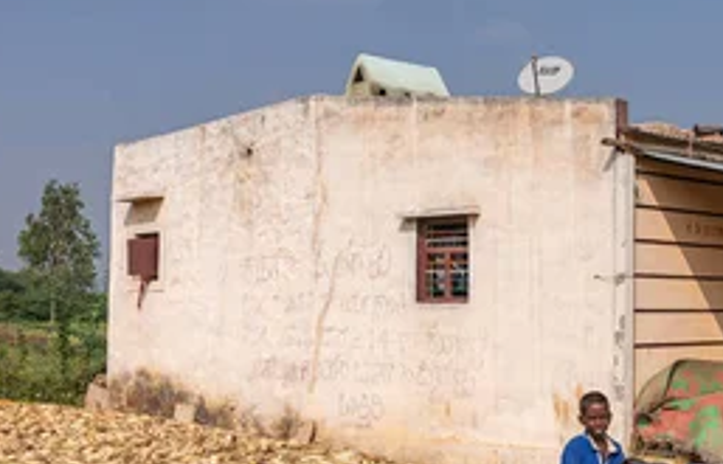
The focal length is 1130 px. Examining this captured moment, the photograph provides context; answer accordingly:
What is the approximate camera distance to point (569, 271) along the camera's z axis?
344 inches

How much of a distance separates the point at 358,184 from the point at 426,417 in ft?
7.25

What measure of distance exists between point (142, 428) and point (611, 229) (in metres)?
5.12

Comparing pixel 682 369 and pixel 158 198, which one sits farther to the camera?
pixel 158 198

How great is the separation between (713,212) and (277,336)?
436cm

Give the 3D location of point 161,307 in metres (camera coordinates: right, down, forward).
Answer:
(-2.19, 0.85, 13.04)

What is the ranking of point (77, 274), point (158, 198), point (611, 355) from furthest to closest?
point (77, 274) → point (158, 198) → point (611, 355)

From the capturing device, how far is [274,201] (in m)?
11.2

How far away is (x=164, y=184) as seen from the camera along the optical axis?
13151 mm

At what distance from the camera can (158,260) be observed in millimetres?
13188

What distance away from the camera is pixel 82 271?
5978 centimetres

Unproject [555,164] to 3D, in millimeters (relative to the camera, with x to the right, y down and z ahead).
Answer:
(1549, -541, 8902)

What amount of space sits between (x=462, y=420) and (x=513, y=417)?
0.51 meters

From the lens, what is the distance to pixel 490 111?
30.8 feet

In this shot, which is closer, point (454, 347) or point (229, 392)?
point (454, 347)

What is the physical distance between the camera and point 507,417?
9.03 meters

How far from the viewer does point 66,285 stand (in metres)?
59.3

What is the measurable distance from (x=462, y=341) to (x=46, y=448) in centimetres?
361

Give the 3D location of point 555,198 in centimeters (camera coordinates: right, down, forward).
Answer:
(154, -27, 887)

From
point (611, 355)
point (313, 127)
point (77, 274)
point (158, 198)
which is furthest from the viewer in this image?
point (77, 274)

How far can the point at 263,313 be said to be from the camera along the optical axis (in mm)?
11290

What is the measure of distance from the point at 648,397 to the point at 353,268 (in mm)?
3058
